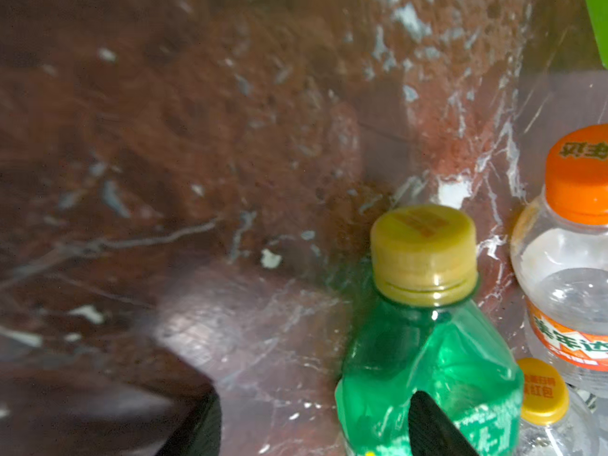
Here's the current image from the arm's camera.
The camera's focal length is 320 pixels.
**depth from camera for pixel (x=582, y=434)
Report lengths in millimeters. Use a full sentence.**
Relative to the camera, pixel (x=582, y=434) sits at a depth of 186 mm.

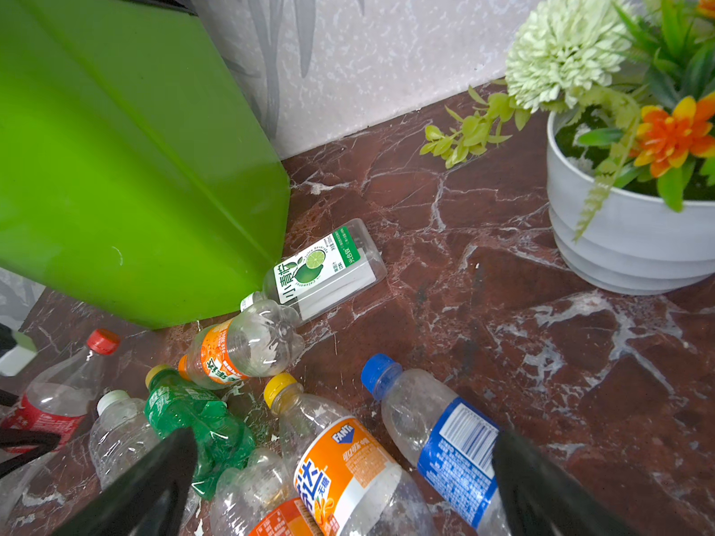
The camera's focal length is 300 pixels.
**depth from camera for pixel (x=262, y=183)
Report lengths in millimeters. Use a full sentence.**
Relative to the camera, pixel (x=262, y=183) sits at a depth of 380 mm.

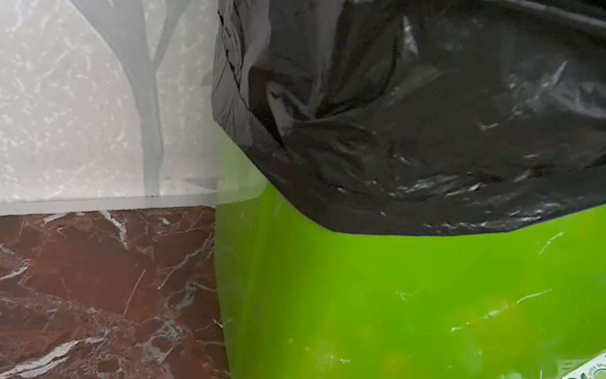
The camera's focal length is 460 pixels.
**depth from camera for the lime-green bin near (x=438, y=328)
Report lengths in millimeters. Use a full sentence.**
Relative to the camera, the lime-green bin near (x=438, y=328) sits at a depth of 272 mm.

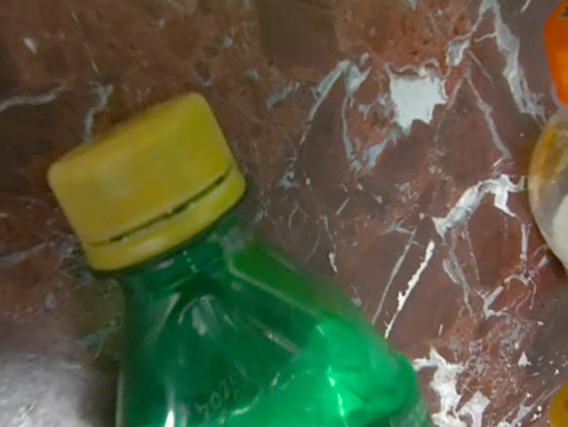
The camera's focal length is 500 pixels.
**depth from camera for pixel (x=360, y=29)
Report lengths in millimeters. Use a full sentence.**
Relative to the camera, pixel (x=360, y=29) sits at a depth of 125 mm.

